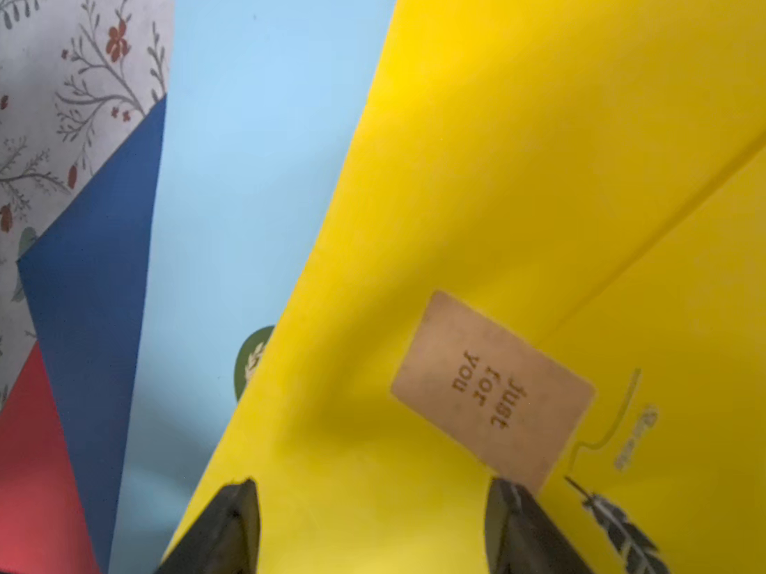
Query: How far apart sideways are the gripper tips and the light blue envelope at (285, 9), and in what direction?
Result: 25 millimeters to the left, roughly.
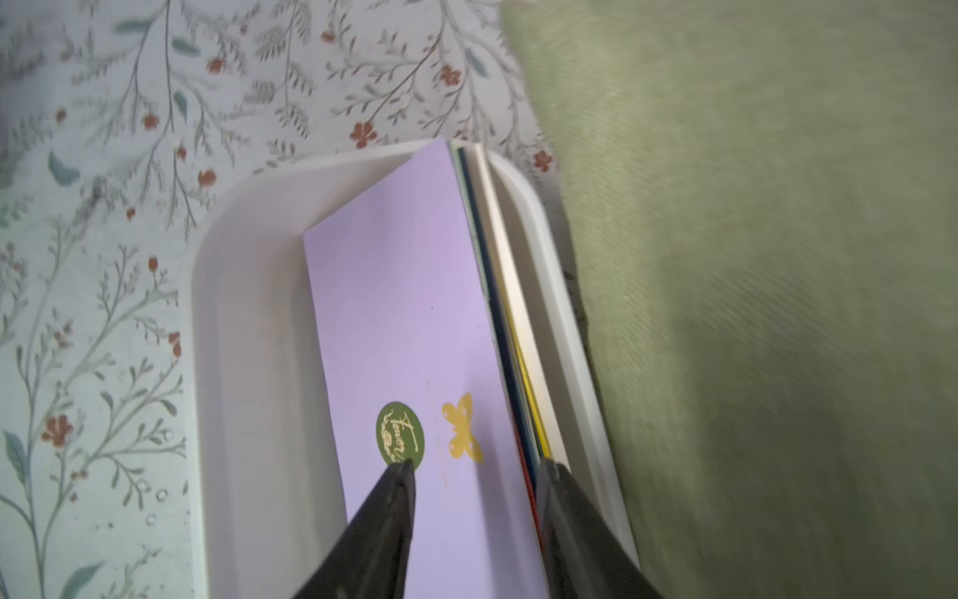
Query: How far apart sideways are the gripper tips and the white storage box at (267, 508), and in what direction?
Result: 97 millimeters to the left, roughly.
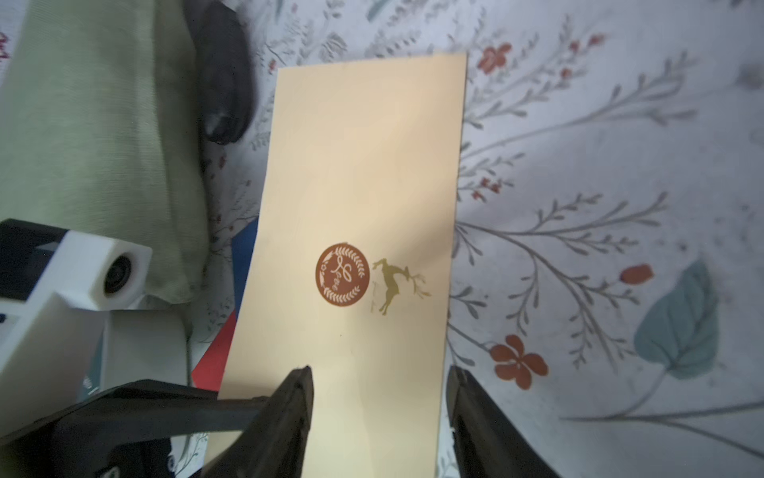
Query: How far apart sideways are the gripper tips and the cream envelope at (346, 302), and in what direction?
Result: 18 millimeters to the left, roughly.
